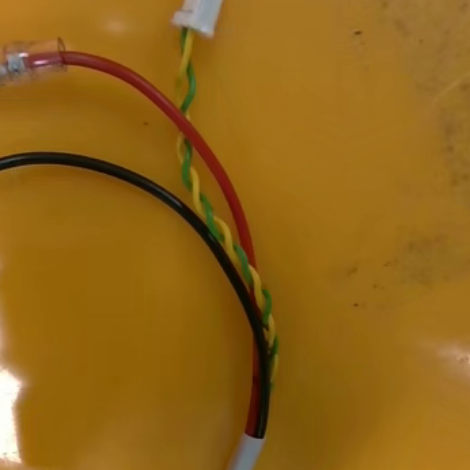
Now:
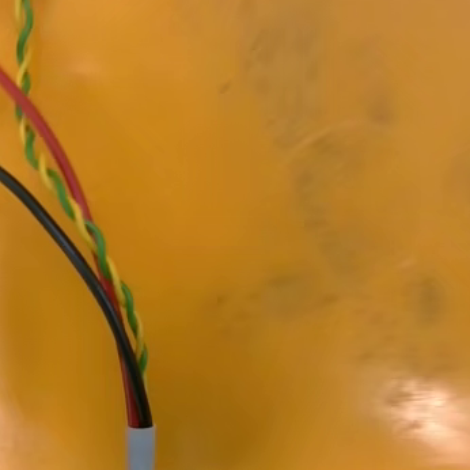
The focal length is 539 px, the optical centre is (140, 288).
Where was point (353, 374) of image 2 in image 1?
out of view
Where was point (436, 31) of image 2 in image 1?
out of view
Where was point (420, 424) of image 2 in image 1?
out of view
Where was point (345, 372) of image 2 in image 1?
out of view
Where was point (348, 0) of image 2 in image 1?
out of view
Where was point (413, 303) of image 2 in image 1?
out of view
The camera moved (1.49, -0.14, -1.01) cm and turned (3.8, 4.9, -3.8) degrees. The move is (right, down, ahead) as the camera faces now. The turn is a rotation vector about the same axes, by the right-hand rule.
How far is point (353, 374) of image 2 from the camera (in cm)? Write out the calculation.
In image 1: out of view, so can't triangulate
Depth ≈ 11.4 cm
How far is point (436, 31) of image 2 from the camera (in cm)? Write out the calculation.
In image 1: out of view, so can't triangulate
Depth ≈ 9.3 cm
